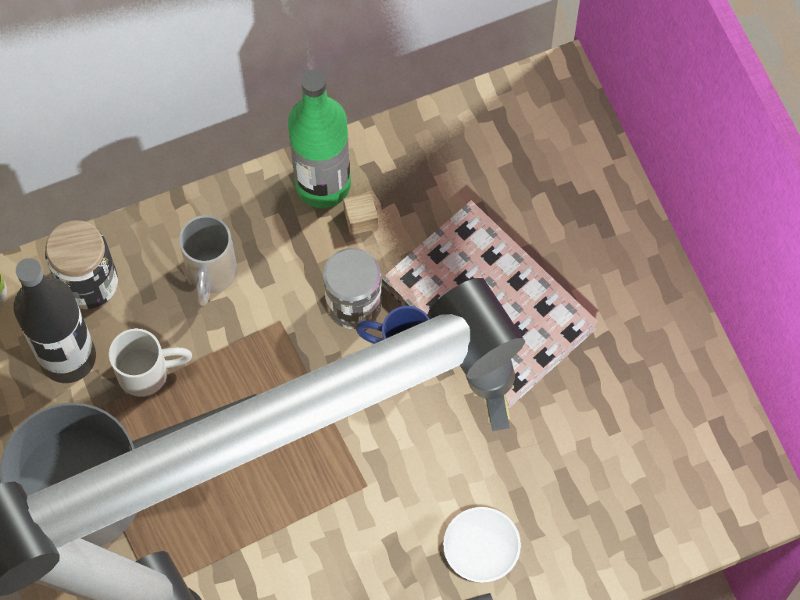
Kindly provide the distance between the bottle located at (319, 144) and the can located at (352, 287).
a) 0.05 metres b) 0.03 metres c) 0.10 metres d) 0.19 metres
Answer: d
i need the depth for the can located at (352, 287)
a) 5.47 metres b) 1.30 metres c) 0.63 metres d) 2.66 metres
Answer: d
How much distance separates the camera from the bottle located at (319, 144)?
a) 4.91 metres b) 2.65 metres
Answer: b
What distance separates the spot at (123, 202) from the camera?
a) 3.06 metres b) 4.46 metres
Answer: a
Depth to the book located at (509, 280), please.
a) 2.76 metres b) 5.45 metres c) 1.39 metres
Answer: a
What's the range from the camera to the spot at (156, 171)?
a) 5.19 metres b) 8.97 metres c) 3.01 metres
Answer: c
